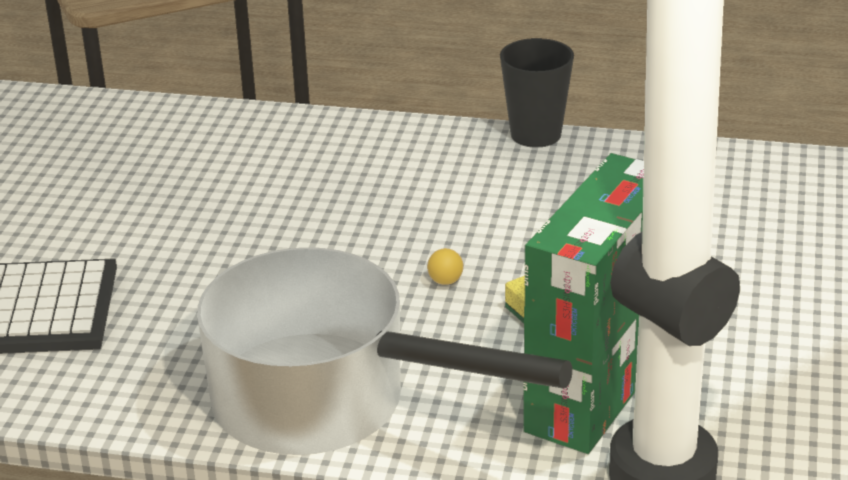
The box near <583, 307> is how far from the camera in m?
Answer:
1.3
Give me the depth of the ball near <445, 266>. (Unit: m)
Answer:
1.6
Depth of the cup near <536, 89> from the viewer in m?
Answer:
1.8
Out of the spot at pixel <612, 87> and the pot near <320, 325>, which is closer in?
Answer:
pot near <320, 325>
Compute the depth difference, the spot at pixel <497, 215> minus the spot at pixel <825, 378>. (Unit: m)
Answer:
0.2
